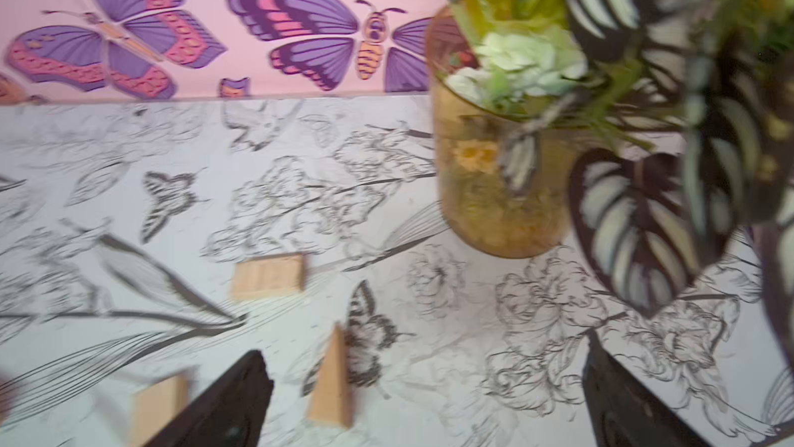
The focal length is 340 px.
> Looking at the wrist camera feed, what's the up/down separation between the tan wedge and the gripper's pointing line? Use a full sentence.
Relative to where the jaws point in the wrist view, the tan wedge is 13.7 centimetres down.
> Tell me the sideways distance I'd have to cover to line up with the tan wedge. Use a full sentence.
The lateral offset of the tan wedge from the gripper fingertips is 6.8 centimetres to the left.
